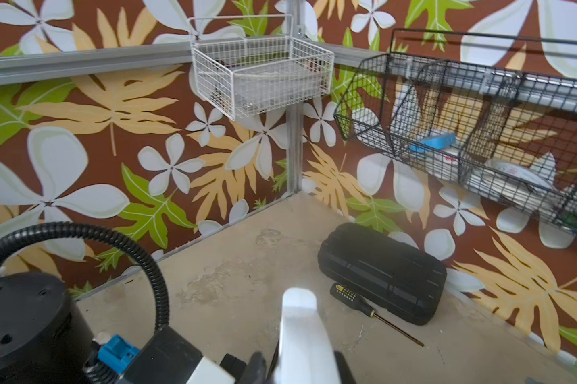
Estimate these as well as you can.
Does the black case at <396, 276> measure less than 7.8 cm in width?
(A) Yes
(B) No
B
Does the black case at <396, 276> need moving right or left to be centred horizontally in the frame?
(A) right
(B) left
B
